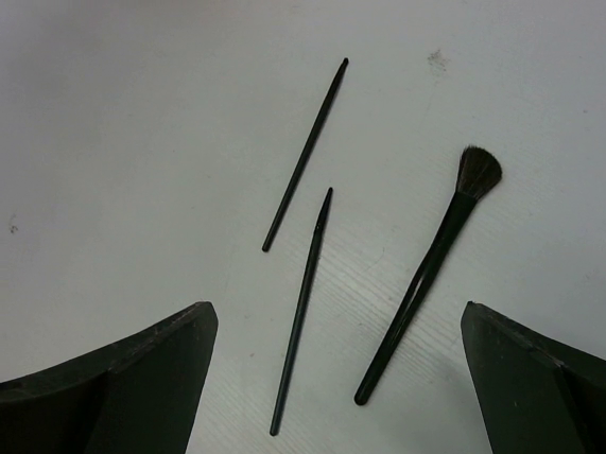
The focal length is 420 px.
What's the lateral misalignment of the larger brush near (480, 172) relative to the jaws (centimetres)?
8.9cm to the right.
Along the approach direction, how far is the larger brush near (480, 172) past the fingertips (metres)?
0.127m.
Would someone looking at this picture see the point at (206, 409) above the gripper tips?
No.
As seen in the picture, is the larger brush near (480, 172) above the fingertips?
Yes.
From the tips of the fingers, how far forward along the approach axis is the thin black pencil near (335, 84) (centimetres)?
21.6cm.
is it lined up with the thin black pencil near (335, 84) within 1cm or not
No.
